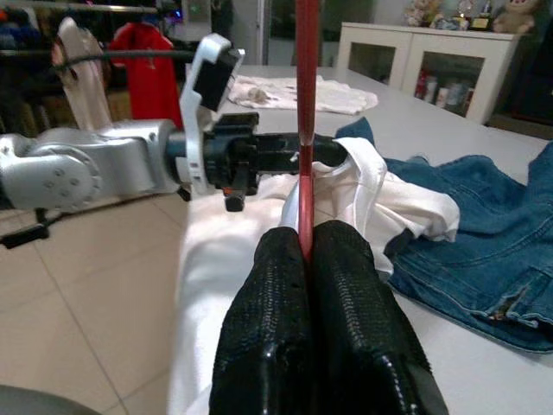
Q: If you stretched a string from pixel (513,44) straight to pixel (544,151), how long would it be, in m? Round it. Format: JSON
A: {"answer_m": 0.99}
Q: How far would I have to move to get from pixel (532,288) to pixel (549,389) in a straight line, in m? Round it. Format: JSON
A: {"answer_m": 0.10}
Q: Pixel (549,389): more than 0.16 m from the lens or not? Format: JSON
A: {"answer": true}
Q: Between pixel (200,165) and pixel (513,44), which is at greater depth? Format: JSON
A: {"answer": "pixel (513,44)"}
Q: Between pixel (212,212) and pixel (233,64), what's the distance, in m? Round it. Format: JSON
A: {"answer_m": 0.18}
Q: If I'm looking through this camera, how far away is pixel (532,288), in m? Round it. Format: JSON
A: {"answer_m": 0.31}
